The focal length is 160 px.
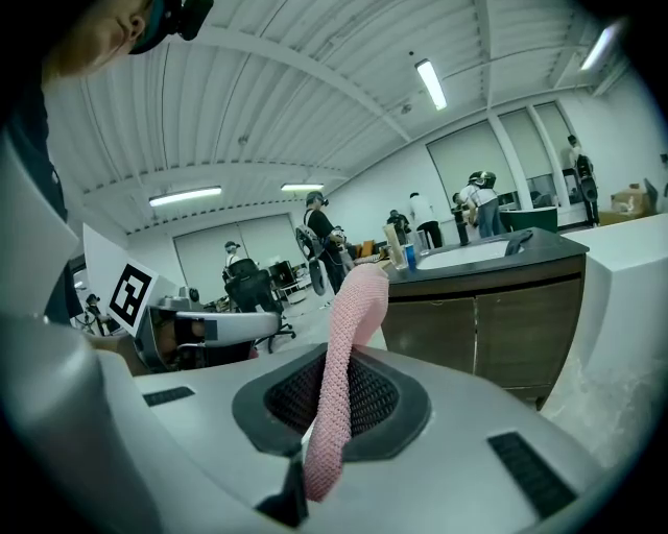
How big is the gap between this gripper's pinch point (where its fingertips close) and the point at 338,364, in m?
0.028

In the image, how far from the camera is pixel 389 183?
3.657 meters

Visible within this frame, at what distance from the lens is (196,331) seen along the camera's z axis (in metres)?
0.117

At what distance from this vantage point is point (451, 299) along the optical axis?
0.455 m

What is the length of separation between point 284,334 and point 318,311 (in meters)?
0.765

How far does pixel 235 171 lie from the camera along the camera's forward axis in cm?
218.5

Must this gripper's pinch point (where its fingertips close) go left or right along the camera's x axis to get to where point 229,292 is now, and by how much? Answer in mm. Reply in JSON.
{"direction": "left", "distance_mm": 1153}

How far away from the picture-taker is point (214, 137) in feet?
4.637

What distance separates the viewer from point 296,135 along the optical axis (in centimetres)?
209.8

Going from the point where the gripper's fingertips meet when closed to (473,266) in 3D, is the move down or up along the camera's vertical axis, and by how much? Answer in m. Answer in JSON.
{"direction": "up", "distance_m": 0.051}

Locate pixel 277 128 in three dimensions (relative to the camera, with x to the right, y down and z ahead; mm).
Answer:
(-842, -1996, 1795)

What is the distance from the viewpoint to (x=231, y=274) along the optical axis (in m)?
1.568

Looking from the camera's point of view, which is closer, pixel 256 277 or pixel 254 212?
pixel 256 277

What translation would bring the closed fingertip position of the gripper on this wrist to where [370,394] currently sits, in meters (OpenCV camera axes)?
(0.025, 0.012, -0.040)

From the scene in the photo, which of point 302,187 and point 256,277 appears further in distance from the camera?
point 302,187

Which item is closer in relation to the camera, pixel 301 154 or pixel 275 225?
pixel 301 154

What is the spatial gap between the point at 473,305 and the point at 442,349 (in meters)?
0.236

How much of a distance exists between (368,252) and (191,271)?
4.569 m

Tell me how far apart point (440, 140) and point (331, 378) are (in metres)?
4.477

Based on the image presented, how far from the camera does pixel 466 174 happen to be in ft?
8.297

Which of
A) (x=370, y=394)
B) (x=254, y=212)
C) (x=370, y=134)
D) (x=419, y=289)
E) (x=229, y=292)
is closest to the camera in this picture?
(x=370, y=394)

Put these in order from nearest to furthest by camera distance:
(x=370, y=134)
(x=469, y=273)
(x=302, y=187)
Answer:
(x=469, y=273), (x=370, y=134), (x=302, y=187)

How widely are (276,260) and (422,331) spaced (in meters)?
4.500

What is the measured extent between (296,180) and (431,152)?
10.905 feet

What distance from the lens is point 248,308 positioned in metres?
1.689

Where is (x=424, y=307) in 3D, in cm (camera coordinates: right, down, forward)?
(32.6, 15.1, 52.3)

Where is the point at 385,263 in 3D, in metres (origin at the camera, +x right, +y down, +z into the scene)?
(0.796, -0.039, 2.420)
